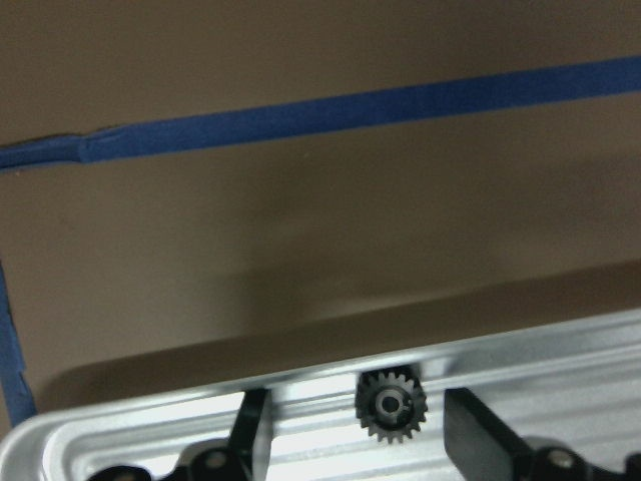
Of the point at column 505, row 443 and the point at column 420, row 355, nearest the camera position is the point at column 505, row 443.
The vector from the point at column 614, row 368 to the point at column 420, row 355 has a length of 6.1 cm.
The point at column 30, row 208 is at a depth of 15.2 cm.
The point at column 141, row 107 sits 14.6 cm from the camera.
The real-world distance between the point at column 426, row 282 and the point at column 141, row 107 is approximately 10.5 cm.
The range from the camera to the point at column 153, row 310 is 15.4 cm.
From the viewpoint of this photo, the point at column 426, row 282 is 14.7 cm away.
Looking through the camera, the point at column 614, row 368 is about 14.6 cm away.
